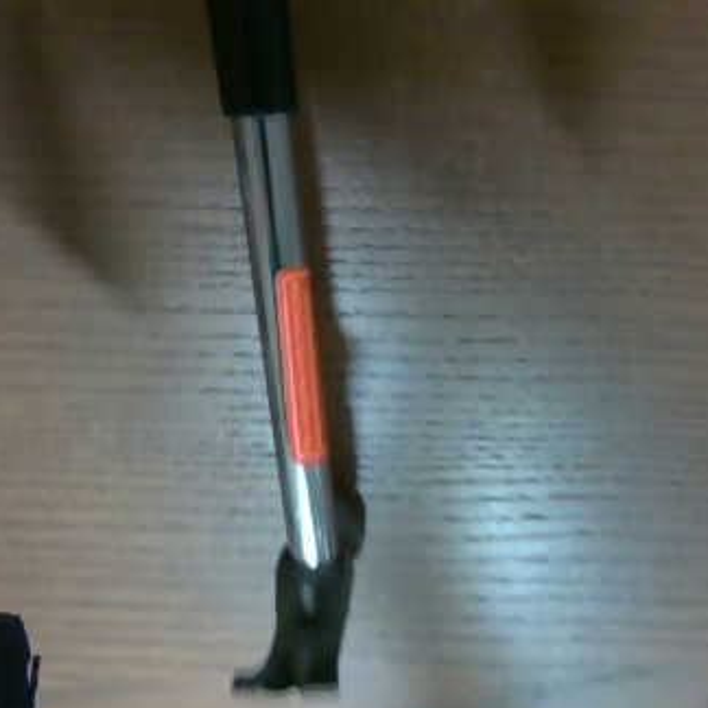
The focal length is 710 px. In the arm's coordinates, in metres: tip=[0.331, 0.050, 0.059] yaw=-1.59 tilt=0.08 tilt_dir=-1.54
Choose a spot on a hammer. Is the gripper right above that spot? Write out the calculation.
Hammer: pixel (293, 416)
Spot straight below the gripper: (386, 409)
Error right in the image ≈ -0.016 m
Error up in the image ≈ 0.015 m
Image right, in the arm's axes = (cos(yaw), sin(yaw)) = (cos(-1.59), sin(-1.59)) = (-0.019, -1.000)
Image up, in the arm's axes = (-sin(yaw), cos(yaw)) = (1.000, -0.019)
Move = error right · image right + error up · image up = -0.016 · (-0.019, -1.000) + 0.015 · (1.000, -0.019) = (0.015, 0.016) m
New position = tip + move = (0.331, 0.050) + (0.015, 0.016) = (0.346, 0.066) m
Length of the move = √(0.015² + 0.016²) = 0.022 m
Lined up (within 0.02 m)? 0.022 ≥ 0.02, so no
